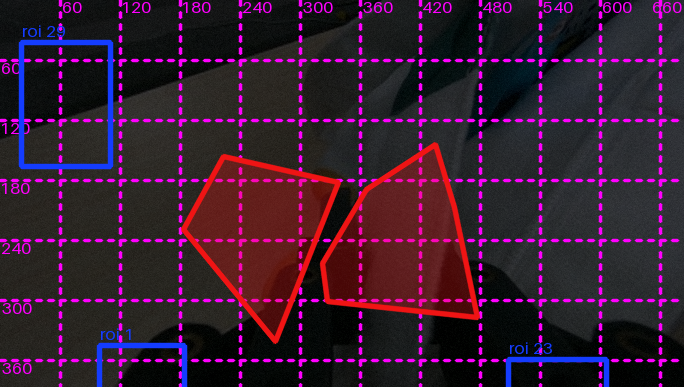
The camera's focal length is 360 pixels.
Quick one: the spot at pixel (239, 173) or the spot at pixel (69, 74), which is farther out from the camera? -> the spot at pixel (69, 74)
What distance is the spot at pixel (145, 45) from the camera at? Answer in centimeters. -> 139cm
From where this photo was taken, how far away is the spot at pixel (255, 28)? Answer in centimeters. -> 152cm
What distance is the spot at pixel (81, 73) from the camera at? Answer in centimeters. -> 127cm
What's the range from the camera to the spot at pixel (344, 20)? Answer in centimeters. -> 163cm
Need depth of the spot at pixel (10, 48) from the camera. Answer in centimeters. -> 129cm
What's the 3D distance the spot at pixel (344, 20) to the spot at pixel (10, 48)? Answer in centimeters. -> 129cm
